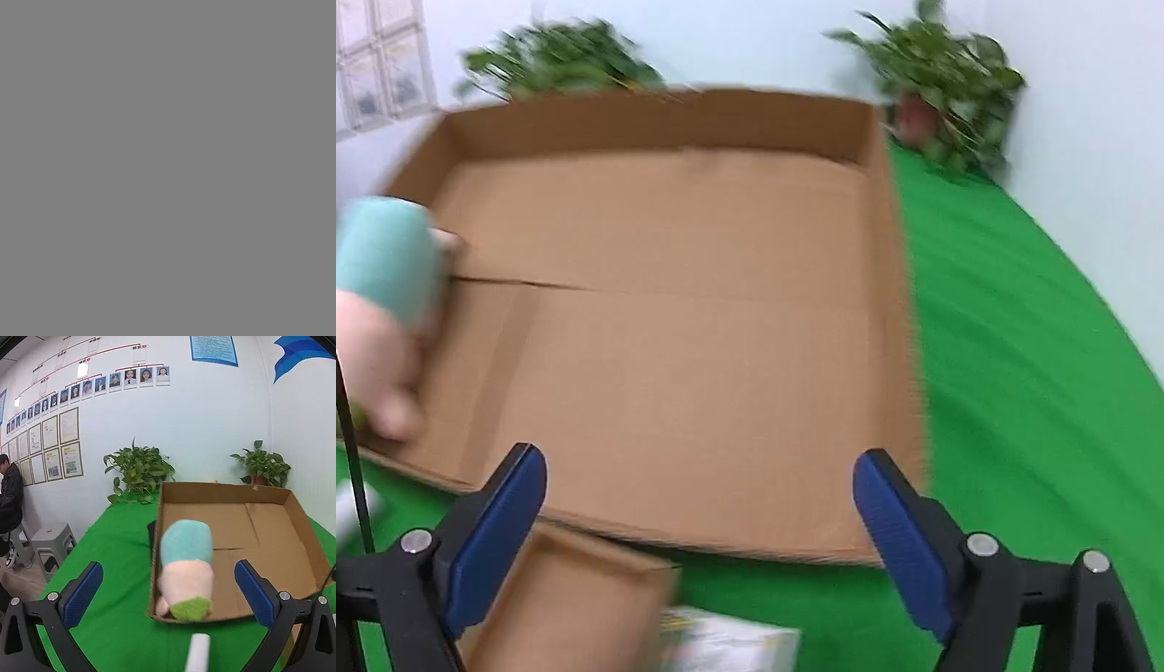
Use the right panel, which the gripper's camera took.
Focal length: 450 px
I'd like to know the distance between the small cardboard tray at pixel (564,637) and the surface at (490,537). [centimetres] 14.9
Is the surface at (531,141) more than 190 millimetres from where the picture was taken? Yes
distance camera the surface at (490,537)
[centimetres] 7.1
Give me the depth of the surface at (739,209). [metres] 0.365
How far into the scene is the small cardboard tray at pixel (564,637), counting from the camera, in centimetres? 16.7
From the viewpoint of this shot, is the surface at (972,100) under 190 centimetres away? Yes
